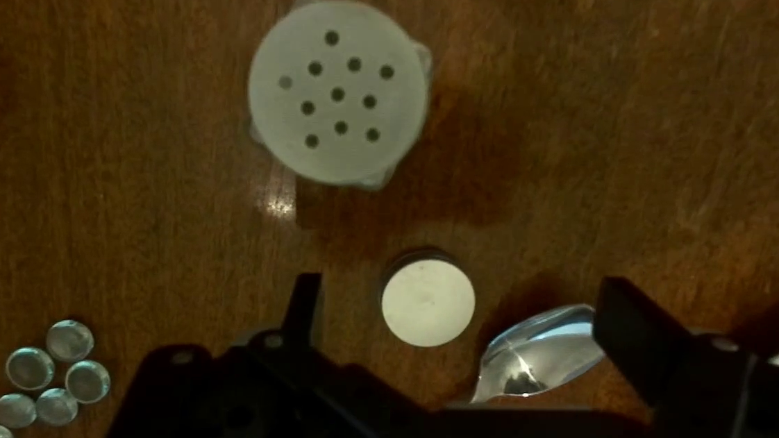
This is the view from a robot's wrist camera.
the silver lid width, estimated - 1.6 in
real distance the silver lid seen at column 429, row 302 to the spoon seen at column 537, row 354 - 2.1 in
